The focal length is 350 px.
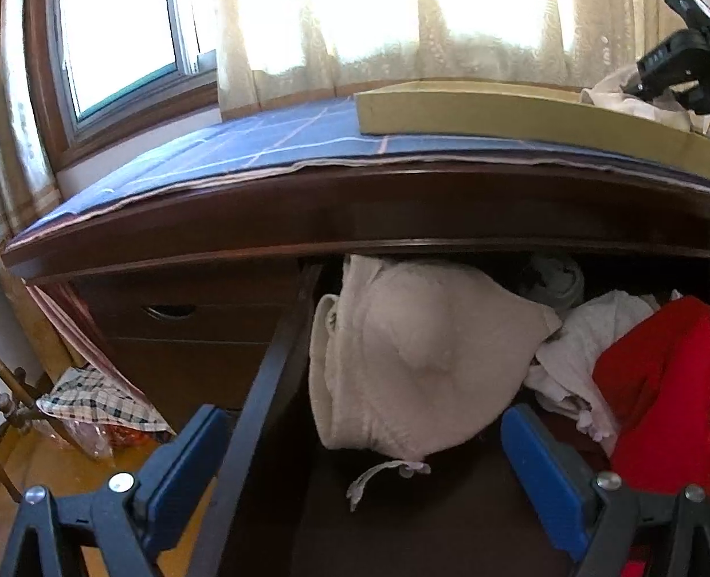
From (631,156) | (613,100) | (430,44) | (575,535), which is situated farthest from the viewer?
(430,44)

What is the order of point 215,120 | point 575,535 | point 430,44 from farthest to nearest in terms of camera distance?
1. point 215,120
2. point 430,44
3. point 575,535

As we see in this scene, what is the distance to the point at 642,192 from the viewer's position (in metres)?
0.15

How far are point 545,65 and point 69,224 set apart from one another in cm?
81.0

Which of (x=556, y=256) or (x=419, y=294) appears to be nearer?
(x=419, y=294)

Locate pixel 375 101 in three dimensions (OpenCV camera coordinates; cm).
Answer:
(1.4, -13.3, 22.5)

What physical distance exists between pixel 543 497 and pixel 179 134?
38.63 inches

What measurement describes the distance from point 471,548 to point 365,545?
56 mm

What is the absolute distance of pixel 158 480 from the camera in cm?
6.6

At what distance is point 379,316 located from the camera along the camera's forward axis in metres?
0.21

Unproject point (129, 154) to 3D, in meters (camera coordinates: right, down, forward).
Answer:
(-0.659, -0.402, 0.821)

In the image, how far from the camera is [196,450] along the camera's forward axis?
0.276 ft

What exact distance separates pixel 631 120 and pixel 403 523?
28.9 cm

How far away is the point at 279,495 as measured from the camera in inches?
5.59

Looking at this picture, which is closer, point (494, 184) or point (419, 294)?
point (494, 184)

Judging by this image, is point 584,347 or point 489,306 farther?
point 489,306

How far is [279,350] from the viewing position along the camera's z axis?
6.83 inches

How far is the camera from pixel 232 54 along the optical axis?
24.05 inches

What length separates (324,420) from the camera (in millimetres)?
168

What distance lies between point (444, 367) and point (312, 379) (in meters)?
0.08

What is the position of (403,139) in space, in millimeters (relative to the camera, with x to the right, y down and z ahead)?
(31, -98, 214)

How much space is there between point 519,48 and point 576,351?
0.66 m

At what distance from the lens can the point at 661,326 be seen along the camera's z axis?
147 millimetres
